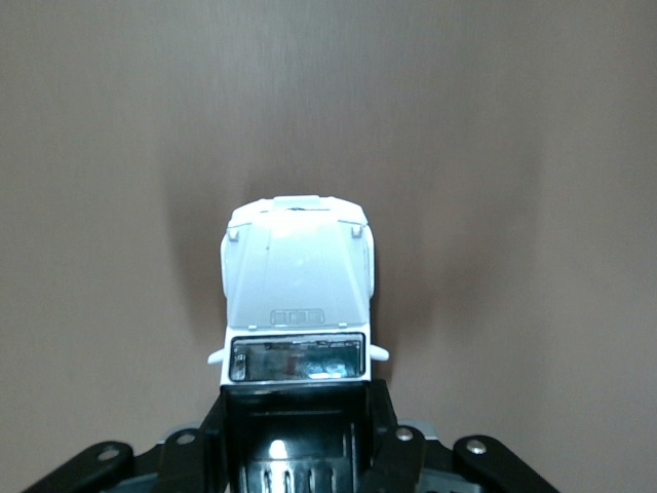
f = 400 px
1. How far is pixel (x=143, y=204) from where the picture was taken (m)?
0.151 m
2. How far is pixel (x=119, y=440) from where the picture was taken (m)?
0.168 m
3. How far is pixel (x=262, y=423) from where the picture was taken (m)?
0.118 m
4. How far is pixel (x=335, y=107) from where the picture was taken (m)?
0.145 m
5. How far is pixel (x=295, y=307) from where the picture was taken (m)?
0.121 m
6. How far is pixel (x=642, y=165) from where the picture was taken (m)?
0.150 m
